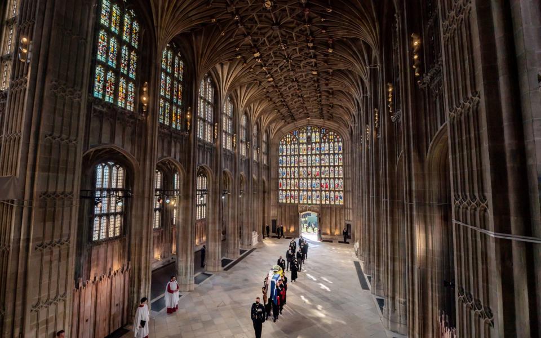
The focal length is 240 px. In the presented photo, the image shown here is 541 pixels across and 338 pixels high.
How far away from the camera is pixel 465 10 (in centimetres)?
436

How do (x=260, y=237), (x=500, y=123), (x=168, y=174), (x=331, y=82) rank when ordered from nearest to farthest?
(x=500, y=123) < (x=168, y=174) < (x=331, y=82) < (x=260, y=237)

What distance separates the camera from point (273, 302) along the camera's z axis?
10.4 metres

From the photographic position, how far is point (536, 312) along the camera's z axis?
3.30 meters

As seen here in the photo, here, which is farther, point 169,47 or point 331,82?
point 331,82

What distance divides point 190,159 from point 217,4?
843cm

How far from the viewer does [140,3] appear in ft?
36.9

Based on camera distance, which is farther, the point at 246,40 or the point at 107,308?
the point at 246,40

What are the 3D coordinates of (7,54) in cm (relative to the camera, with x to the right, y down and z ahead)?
(-916, -398, 851)

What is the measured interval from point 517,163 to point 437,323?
602 centimetres

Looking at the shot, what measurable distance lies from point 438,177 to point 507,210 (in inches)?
168

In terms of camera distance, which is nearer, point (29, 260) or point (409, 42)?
point (29, 260)

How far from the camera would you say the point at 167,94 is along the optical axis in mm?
13500

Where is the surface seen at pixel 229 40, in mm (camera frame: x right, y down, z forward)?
(-2554, -8013, 15258)

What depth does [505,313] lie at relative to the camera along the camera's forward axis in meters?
3.54

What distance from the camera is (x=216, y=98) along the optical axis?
18.8 m

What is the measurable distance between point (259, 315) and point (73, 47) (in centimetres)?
1089

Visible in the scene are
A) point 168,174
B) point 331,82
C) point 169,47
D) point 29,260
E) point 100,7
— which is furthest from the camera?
point 331,82

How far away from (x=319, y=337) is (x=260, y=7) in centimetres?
1569

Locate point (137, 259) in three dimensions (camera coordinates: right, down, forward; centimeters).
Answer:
(-586, 397, 1073)

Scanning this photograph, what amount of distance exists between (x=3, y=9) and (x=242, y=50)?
11.2m

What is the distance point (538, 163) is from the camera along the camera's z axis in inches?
133

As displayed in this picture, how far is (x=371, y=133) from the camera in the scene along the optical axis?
15648 mm
